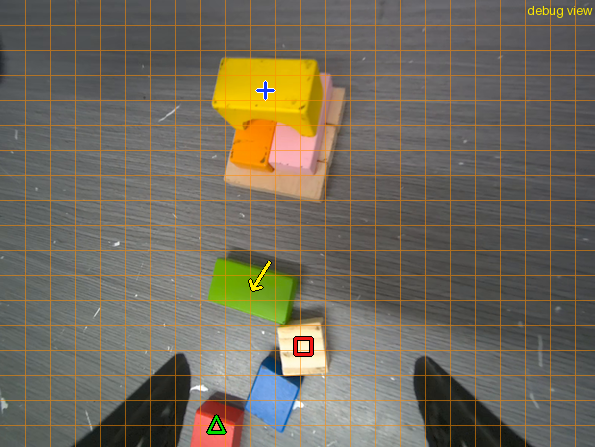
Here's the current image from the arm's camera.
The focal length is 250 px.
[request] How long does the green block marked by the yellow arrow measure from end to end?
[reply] From one end to the other, the green block marked by the yellow arrow is roughly 0.061 m.
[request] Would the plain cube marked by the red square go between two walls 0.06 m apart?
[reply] yes
